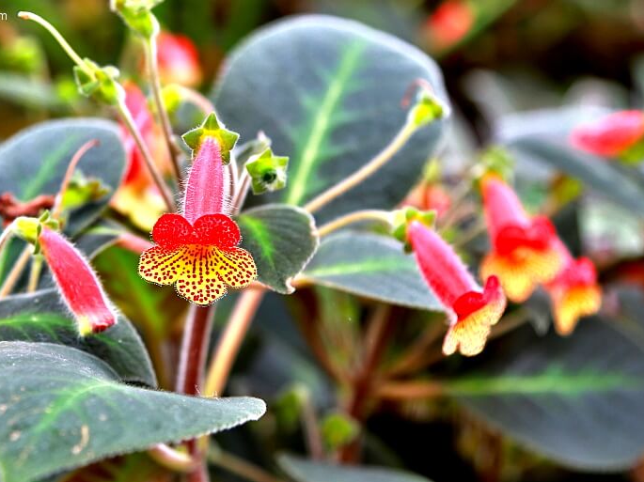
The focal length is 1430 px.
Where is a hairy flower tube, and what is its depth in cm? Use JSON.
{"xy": [199, 238], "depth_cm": 24.9}
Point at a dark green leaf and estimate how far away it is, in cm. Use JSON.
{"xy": [74, 410], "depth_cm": 21.7}
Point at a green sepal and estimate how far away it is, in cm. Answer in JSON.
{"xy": [212, 132], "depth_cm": 26.1}
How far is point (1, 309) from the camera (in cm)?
26.6
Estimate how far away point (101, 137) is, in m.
0.313
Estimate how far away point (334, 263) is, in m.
0.302
